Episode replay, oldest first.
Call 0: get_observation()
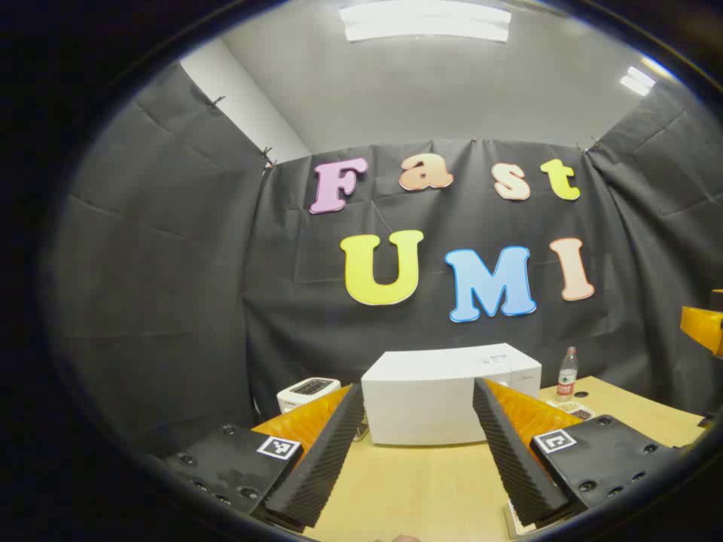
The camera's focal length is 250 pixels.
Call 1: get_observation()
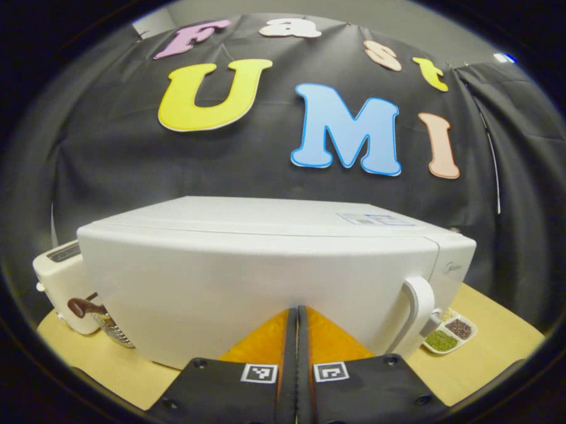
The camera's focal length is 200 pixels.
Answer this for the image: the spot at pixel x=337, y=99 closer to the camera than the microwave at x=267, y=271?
no
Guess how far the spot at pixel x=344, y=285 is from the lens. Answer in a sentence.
I'd say 134 millimetres.
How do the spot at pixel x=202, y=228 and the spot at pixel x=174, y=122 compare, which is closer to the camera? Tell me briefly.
The spot at pixel x=202, y=228, by the look of it.
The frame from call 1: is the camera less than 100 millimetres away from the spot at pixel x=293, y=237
no
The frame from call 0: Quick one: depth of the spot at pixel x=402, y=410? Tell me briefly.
Depth: 486 millimetres.
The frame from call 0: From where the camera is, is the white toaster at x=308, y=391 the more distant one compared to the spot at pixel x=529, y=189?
no
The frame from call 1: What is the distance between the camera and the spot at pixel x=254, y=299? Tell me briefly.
131 millimetres from the camera.
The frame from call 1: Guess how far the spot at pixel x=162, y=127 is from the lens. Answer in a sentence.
It's about 447 millimetres away.
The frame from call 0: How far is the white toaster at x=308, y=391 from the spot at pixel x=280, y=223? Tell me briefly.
Estimated: 902 millimetres.
